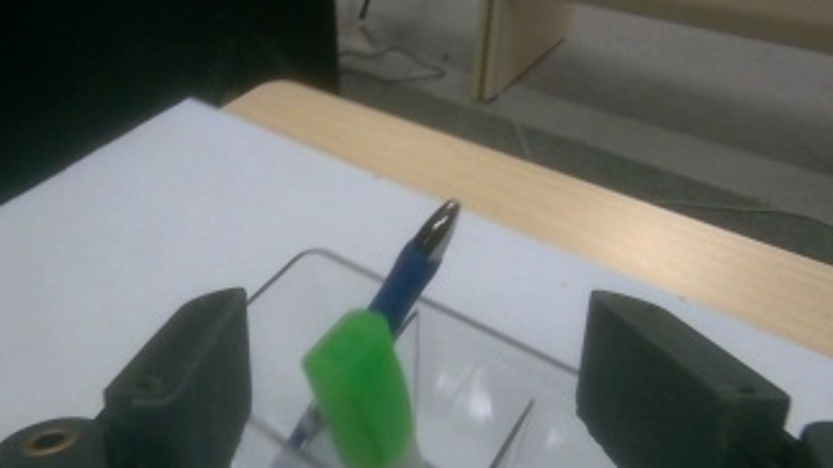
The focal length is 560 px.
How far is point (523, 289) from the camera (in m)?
0.308
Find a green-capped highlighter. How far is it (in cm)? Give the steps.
Location: (350, 363)
Opposite edges: (338, 450), (411, 427)
Size in pixels = √((411 - 338)² + (450 - 427)²) = 77 px
Physical size ≈ 2.0 cm
Depth = focal length × physical size / size in pixels = 560 × 2.0 / 77 = 14.5 cm
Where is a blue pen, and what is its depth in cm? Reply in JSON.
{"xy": [415, 266], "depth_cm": 15.6}
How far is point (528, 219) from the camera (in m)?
0.377
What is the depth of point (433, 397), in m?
0.193
